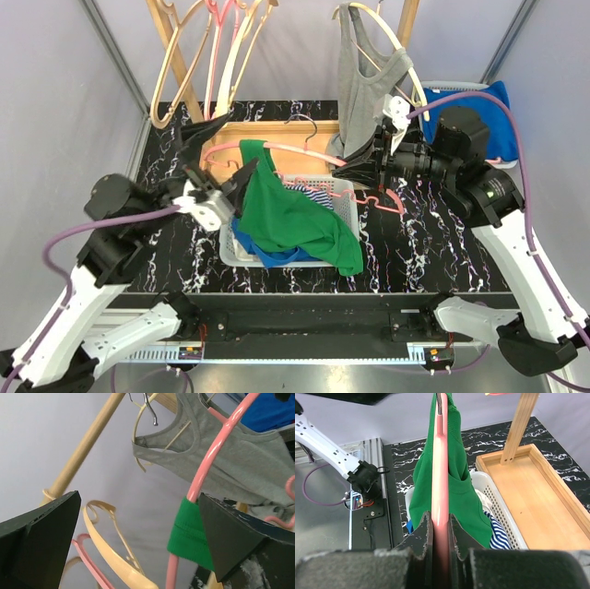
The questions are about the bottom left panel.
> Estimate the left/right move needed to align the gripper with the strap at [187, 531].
Right 41 millimetres
